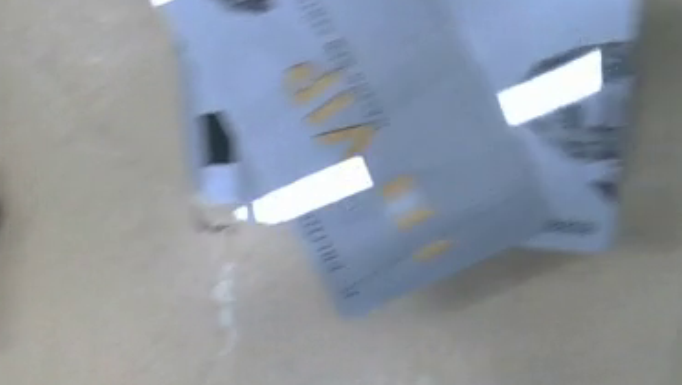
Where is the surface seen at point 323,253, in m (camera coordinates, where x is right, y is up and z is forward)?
(-0.004, -0.015, 0.187)

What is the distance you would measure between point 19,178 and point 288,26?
116 mm

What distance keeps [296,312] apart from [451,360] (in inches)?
1.76

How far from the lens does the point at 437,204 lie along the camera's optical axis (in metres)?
0.177

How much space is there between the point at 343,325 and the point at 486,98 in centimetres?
7.6

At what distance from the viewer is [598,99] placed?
0.165 m

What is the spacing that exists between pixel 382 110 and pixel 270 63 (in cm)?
2.9

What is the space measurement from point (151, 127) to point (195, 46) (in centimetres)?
4.4

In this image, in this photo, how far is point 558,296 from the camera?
0.640ft

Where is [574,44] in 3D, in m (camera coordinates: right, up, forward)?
(0.045, 0.028, 0.165)

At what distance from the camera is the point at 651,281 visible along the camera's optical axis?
18.8cm

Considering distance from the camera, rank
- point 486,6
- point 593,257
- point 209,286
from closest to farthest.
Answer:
point 486,6 → point 593,257 → point 209,286

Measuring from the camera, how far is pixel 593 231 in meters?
0.168

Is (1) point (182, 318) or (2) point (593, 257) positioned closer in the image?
(2) point (593, 257)

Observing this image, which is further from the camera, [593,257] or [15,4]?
[15,4]

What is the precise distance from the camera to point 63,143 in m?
0.241

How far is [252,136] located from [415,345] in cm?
6.9

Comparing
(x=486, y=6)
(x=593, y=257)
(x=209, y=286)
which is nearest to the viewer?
(x=486, y=6)

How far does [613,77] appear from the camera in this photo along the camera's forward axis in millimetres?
164

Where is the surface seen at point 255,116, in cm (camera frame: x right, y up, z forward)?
(-2.1, 1.8, 19.0)

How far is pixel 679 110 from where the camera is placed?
0.182 meters

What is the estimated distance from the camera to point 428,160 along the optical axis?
0.581ft
